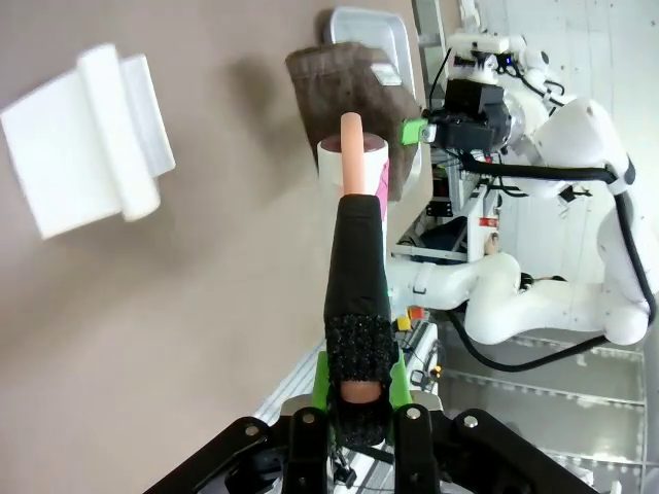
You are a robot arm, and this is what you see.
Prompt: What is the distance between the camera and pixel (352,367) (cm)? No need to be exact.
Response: Approximately 11 cm

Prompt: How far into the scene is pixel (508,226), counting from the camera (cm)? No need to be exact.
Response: Approximately 361 cm

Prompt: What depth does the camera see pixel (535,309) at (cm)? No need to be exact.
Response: Approximately 75 cm

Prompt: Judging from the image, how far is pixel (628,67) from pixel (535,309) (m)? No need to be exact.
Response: Approximately 3.07 m

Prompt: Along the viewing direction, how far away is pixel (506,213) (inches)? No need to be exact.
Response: Approximately 139 in

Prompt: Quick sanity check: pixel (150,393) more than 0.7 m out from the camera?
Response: No

